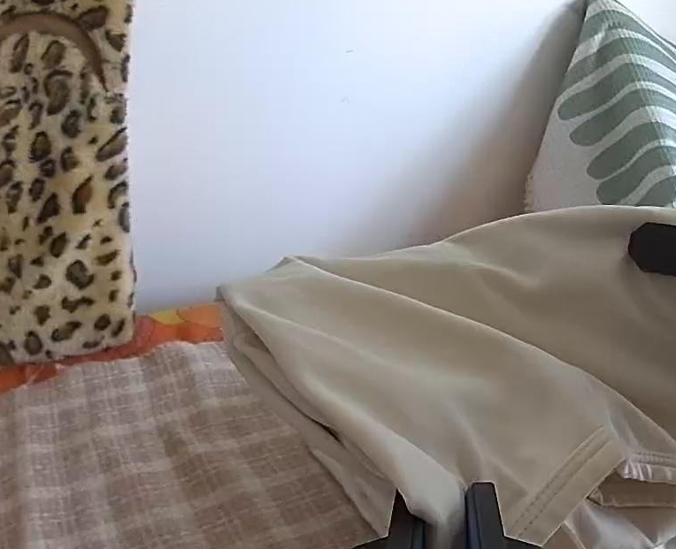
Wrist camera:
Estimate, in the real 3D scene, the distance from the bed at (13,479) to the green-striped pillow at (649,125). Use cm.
68.4 cm
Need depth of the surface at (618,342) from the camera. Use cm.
15.4 cm
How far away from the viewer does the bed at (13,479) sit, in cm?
26.3 cm
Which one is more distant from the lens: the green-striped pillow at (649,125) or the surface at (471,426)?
The green-striped pillow at (649,125)
